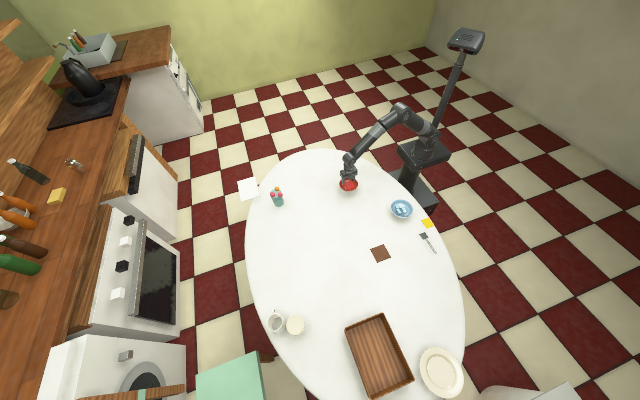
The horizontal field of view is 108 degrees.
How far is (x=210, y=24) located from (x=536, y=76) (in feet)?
14.431

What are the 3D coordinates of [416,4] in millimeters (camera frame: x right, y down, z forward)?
(1639, -3321, 3955)

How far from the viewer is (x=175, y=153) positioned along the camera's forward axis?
3.257m

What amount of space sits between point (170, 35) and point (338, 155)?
286.4cm

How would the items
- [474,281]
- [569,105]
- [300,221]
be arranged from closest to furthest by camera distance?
[300,221] < [474,281] < [569,105]

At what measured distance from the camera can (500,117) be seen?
10.594 ft

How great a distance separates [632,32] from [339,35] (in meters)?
3.347

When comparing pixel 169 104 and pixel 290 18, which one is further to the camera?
pixel 290 18

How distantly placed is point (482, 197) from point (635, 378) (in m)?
1.605

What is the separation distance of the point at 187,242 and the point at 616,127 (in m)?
4.672

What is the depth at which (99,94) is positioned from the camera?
227.3 centimetres

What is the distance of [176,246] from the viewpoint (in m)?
2.422

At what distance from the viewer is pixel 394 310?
1304 millimetres

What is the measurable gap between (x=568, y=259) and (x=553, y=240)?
0.628 feet

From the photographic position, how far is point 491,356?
1724 millimetres

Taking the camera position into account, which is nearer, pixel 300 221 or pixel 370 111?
pixel 300 221

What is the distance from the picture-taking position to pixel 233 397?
1.290 meters

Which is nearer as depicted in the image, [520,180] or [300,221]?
[300,221]

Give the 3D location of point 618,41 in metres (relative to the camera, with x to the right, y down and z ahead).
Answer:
(2.898, -1.539, 2.260)

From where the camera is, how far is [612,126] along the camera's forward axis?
8.134ft

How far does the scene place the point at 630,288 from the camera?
1.918m

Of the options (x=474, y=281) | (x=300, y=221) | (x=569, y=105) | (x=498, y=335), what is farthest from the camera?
(x=569, y=105)

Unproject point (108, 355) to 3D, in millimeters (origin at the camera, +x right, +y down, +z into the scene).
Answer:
(-1116, 821, 1229)
